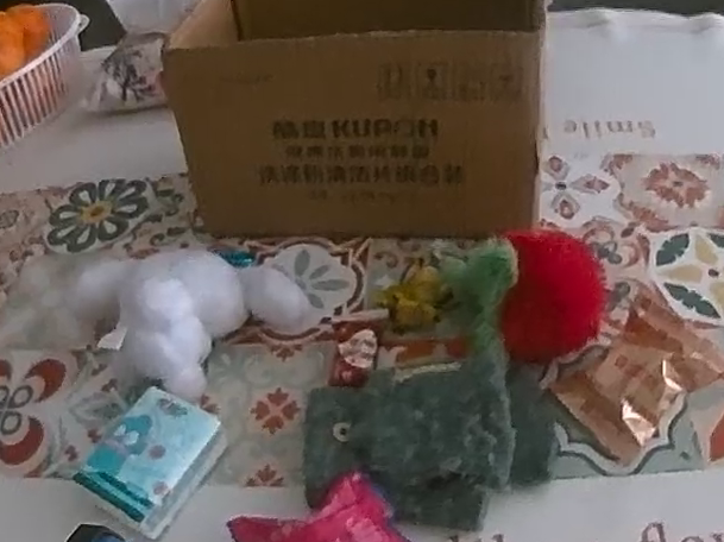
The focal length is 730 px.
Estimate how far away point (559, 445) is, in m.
0.374
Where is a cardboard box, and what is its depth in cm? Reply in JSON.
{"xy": [340, 100], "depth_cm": 42.0}
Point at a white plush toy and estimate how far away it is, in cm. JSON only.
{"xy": [169, 304], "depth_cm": 38.2}
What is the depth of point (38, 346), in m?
0.449
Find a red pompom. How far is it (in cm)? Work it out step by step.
Pixel: (552, 315)
Edge pixels: (548, 361), (559, 230)
Size in the image = √((559 − 548)² + (361 − 230)²) = 131 px
True size ≈ 7.1 cm
Depth = focal length × true size ÷ size in the image = 730 × 7.1 ÷ 131 = 39.6 cm
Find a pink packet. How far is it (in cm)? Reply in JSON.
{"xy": [347, 540], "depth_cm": 31.9}
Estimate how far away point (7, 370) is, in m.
0.435
